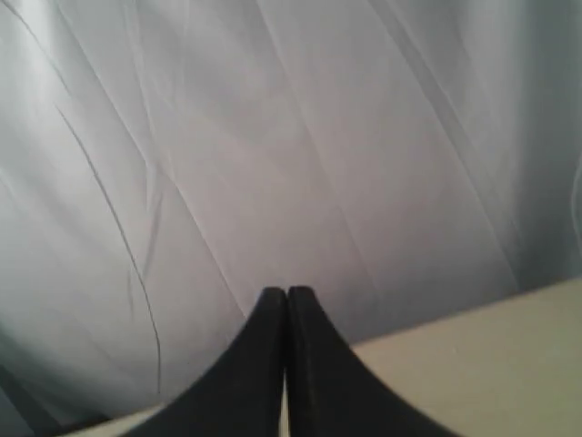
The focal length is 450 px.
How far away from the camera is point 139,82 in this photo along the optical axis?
0.763 meters

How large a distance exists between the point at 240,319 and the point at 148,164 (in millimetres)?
340

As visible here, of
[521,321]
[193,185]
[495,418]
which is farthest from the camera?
[193,185]

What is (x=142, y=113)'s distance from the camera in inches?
30.60

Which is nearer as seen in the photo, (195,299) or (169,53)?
(169,53)

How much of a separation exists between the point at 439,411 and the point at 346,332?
1.057 feet

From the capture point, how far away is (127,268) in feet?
2.838

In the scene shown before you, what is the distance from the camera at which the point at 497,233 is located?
78.8 centimetres

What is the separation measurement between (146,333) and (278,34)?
0.624 meters

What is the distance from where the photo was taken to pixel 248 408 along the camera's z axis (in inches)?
2.57

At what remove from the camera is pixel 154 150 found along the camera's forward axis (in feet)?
2.607

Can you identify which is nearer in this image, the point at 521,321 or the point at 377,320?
the point at 521,321

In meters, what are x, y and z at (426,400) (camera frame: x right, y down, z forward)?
(0.171, 0.250, 0.565)

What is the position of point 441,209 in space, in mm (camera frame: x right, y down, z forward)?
(265, 18, 784)

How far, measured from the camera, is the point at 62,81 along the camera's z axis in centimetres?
77.2

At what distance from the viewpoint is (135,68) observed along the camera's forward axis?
75.7cm

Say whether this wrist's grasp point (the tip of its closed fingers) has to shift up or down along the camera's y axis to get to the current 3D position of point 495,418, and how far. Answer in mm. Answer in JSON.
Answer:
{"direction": "down", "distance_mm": 210}

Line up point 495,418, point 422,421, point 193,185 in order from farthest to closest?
point 193,185 → point 495,418 → point 422,421

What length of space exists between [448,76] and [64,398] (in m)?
1.015

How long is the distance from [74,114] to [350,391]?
0.832m

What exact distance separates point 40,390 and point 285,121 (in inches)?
31.58

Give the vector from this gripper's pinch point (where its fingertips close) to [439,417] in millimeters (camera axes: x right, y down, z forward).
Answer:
(176, 223, 411)

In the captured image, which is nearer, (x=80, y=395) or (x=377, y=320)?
(x=377, y=320)

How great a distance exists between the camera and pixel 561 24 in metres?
0.694

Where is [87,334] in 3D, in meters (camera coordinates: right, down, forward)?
(-0.410, 0.274, 0.919)

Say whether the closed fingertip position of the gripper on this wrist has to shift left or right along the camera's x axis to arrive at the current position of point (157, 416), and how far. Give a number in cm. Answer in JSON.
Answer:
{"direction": "left", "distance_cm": 1.8}

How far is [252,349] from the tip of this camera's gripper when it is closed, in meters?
0.037
